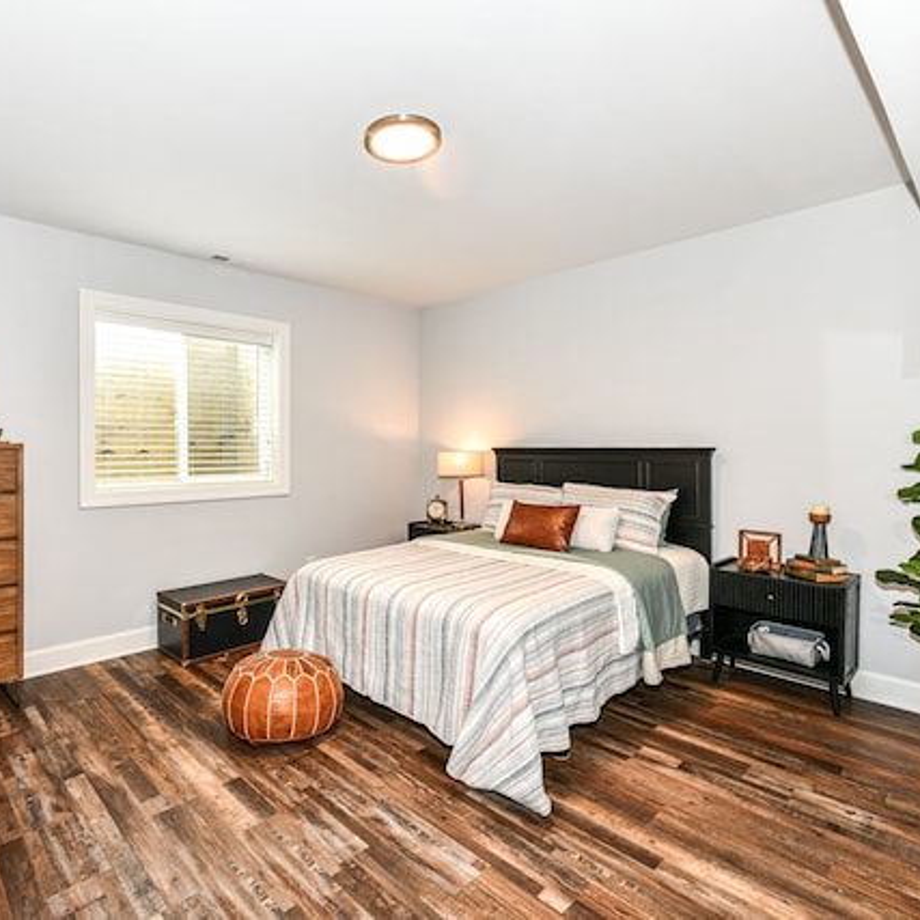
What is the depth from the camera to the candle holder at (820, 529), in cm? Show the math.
Opposite edges: (820, 505), (820, 561)
Real size across the view ≈ 29.1 cm
Apparent size = 561 - 505 = 56 px
Focal length ≈ 610 px
Depth = focal length · real size / apparent size = 610 · 29.1 / 56 = 317.0 cm
